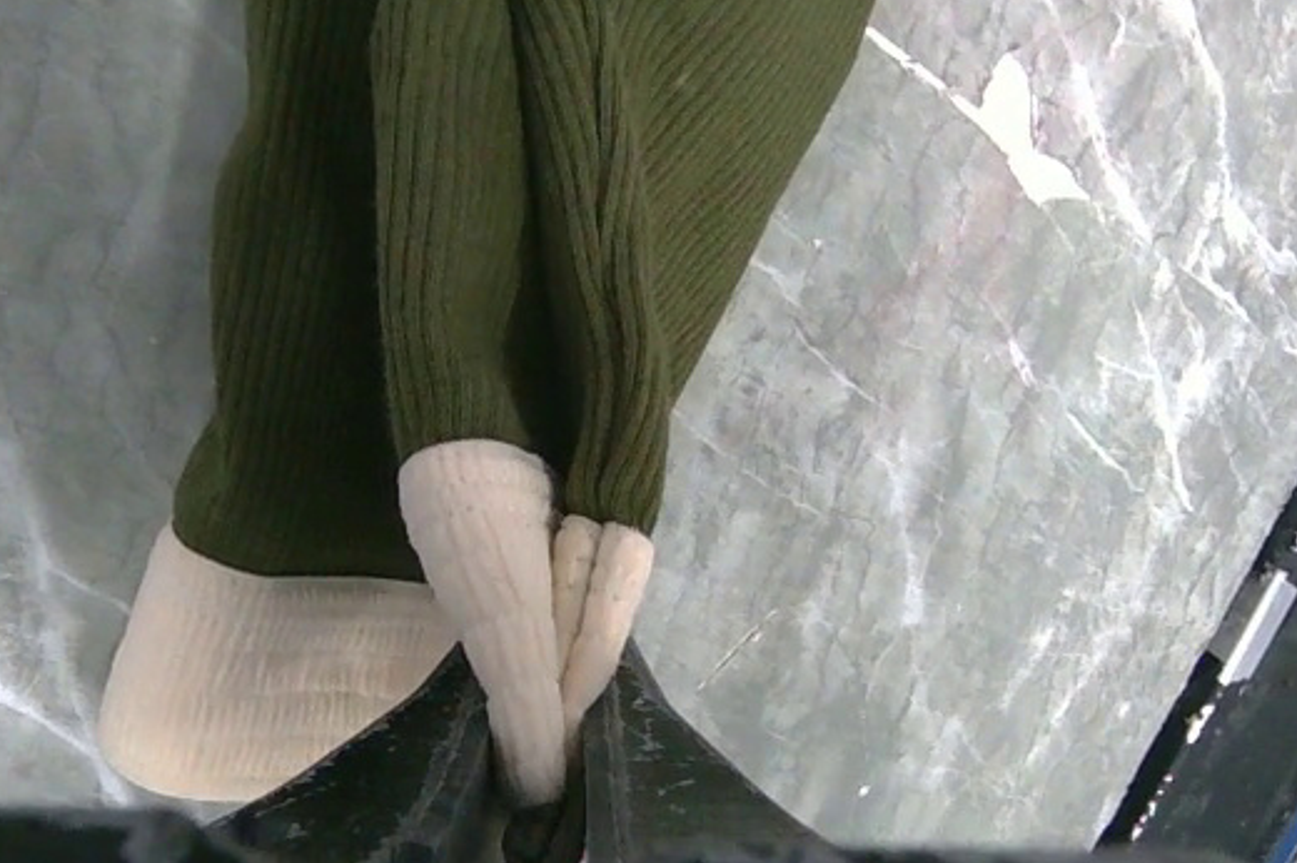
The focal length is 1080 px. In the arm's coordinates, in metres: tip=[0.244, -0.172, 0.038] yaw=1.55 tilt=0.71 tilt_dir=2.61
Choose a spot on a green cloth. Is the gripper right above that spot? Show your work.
Green cloth: pixel (542, 73)
Going straight down, the gripper lands at: (493, 568)
Error right in the image ≈ -0.007 m (as if seen from straight overhead; perspective puts the point's pixel right of the landing spot)
Error up in the image ≈ 0.071 m
Image right, in the arm's axes = (cos(yaw), sin(yaw)) = (cos(1.55), sin(1.55)) = (0.021, 1.000)
Image up, in the arm's axes = (-sin(yaw), cos(yaw)) = (-1.000, 0.021)
Move = error right × image right + error up × image up = -0.007 × (0.021, 1.000) + 0.071 × (-1.000, 0.021) = (-0.071, -0.006) m
New position = tip + move = (0.244, -0.172) + (-0.071, -0.006) = (0.173, -0.178) m
Distance to move = √((-0.071)² + (-0.006)²) = 0.071 m
Lined up (within 0.02 m)? 0.071 ≥ 0.02, so no
